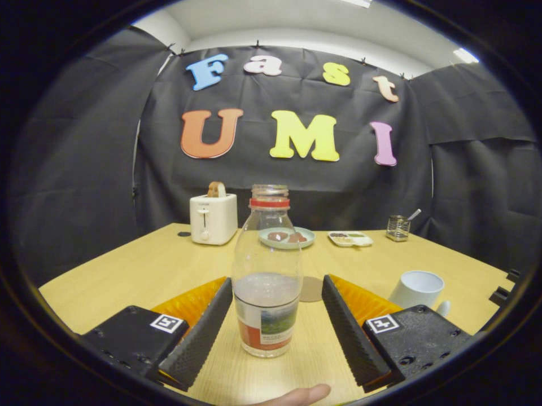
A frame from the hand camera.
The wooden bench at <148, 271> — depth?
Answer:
Maybe 12.4 in.
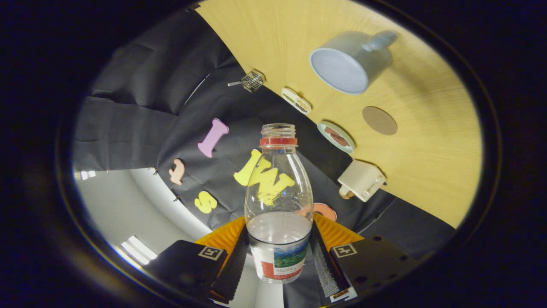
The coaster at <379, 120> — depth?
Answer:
Maybe 9.2 in.
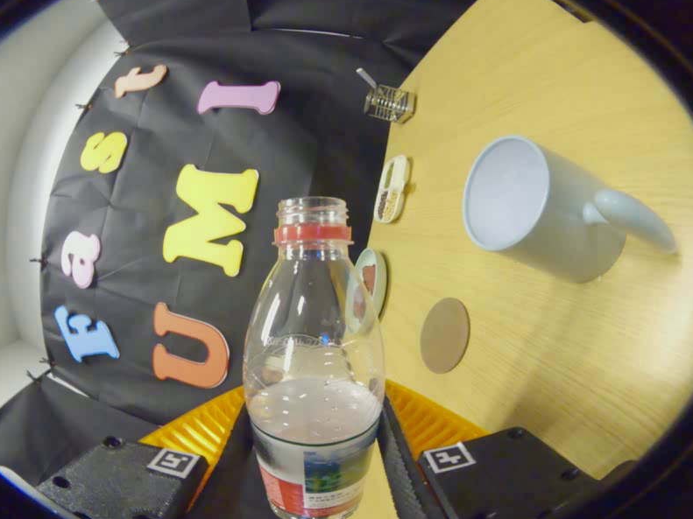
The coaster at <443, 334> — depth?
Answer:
Maybe 12.5 in.
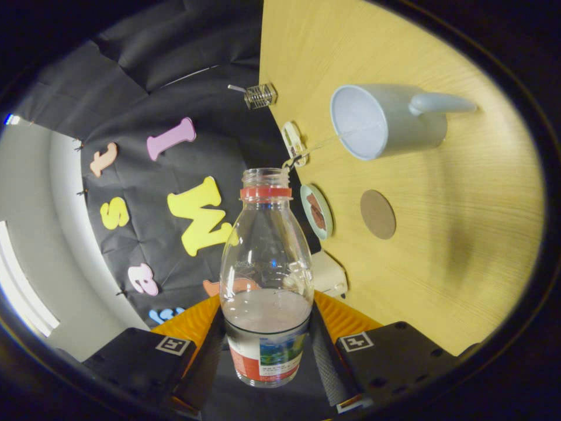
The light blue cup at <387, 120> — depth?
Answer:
Maybe 4.0 in.
